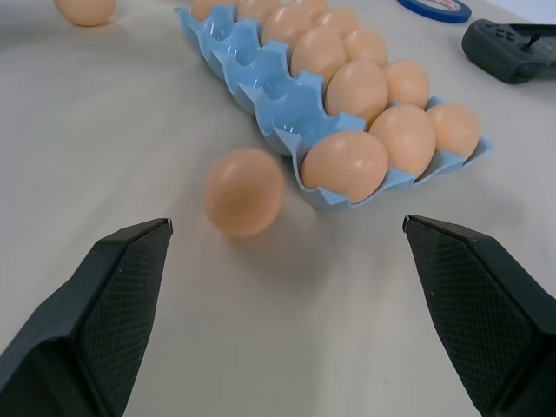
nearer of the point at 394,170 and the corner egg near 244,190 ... the corner egg near 244,190
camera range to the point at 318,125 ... 225 mm
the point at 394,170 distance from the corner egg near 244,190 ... 90 mm
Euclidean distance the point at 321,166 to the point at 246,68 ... 115 mm
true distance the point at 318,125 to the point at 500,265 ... 171 mm
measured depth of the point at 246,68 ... 255 mm
